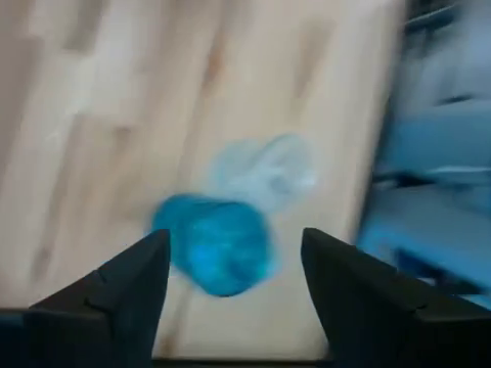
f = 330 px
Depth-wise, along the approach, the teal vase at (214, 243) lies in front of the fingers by 0.085 m.
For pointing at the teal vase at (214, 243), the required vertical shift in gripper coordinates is down.
